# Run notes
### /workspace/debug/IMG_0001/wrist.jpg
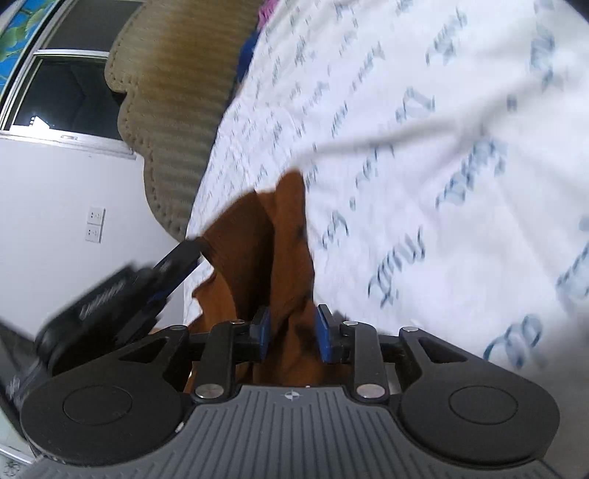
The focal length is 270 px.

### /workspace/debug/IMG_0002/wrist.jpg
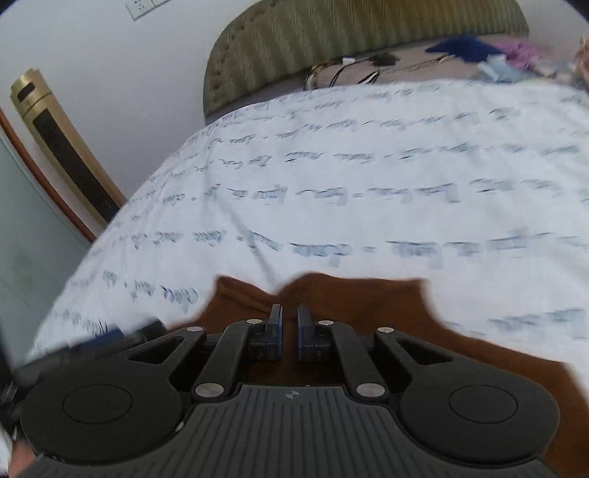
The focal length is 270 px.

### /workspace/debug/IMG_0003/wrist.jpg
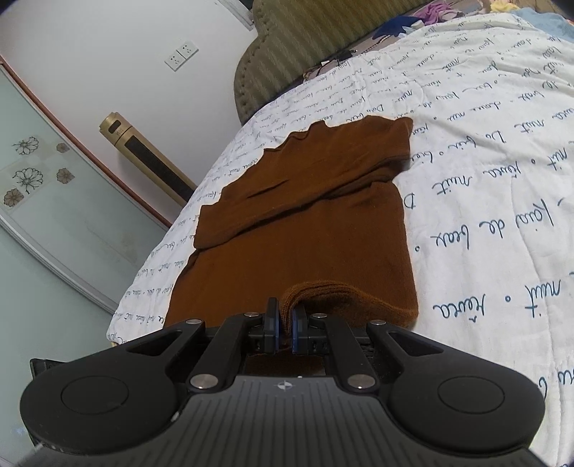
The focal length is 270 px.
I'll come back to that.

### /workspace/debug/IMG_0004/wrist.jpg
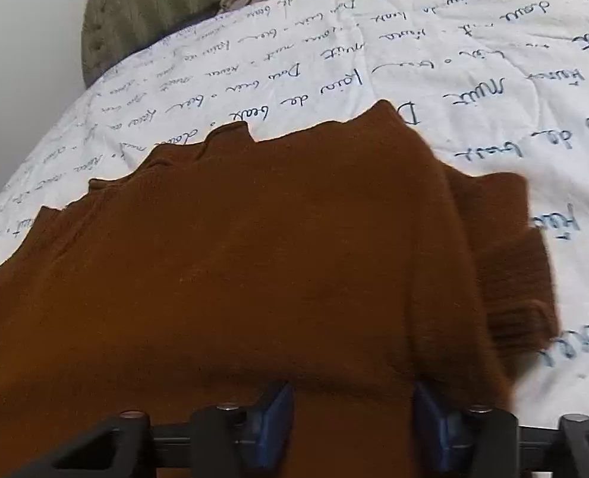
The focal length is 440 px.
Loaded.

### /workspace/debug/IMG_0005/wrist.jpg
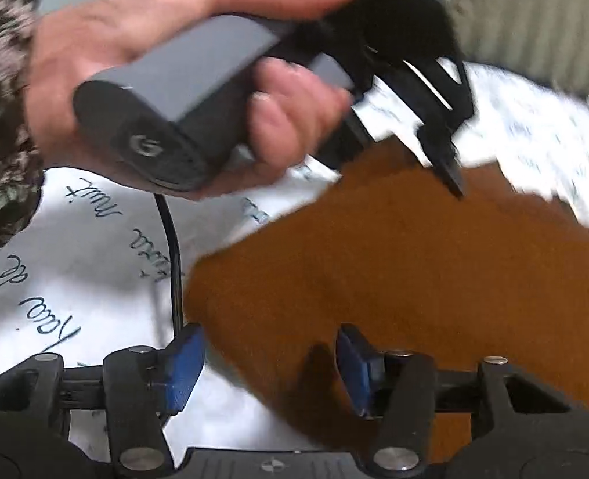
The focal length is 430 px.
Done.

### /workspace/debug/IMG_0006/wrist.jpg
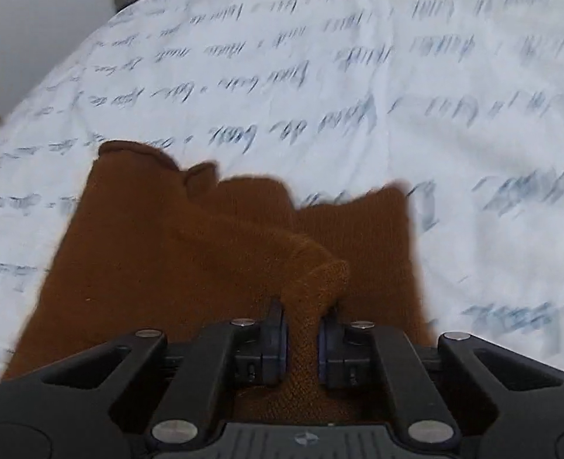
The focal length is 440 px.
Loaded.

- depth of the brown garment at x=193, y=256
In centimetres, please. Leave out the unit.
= 18
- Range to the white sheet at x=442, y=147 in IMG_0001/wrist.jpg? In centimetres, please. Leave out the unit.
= 12
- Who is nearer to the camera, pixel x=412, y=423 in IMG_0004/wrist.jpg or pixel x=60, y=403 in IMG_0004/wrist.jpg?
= pixel x=412, y=423 in IMG_0004/wrist.jpg
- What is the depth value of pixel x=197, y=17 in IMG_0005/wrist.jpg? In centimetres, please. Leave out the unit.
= 13
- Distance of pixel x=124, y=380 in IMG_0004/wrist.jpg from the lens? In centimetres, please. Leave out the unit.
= 18
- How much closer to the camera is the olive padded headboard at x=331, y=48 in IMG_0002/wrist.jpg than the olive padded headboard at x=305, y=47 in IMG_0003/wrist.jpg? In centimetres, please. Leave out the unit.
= 34
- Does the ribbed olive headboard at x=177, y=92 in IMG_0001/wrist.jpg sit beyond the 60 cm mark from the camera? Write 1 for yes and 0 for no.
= 1
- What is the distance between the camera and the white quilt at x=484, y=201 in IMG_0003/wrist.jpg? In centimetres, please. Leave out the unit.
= 19
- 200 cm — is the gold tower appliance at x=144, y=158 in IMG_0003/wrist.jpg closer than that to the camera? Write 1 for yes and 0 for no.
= 1
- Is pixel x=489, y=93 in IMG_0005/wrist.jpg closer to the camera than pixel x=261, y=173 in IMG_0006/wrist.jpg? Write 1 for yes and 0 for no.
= 0
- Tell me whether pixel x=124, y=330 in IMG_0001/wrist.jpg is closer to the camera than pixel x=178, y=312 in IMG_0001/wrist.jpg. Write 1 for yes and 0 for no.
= 1
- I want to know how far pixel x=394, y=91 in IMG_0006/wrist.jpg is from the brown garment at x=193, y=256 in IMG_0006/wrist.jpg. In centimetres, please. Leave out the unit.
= 17
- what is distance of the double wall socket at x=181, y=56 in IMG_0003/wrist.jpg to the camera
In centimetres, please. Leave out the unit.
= 110
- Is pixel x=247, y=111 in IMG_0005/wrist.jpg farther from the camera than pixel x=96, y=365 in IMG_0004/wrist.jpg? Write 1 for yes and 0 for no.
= 0
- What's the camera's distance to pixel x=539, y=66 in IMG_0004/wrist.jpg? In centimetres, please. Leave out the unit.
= 27
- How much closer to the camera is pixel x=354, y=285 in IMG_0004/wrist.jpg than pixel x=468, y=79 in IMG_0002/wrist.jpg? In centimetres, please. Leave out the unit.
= 32
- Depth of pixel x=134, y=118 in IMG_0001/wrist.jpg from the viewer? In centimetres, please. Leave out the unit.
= 111
